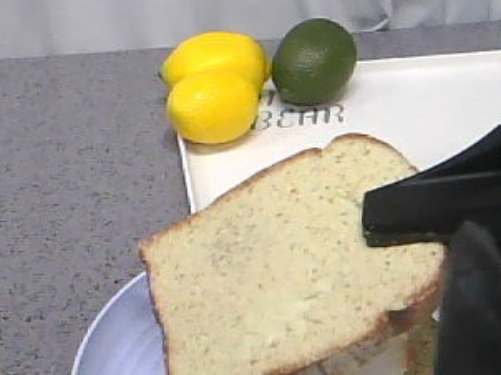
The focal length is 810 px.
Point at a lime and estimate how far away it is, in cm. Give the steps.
Location: (316, 60)
Endpoints: (314, 19), (314, 103)
Size in the image = 103 − 19 = 84 px
Physical size ≈ 7.1 cm
Depth = focal length × physical size / size in the image = 810 × 7.1 / 84 = 68.5 cm
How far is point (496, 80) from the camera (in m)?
0.72
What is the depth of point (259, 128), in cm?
65.6
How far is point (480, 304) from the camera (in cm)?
10.2
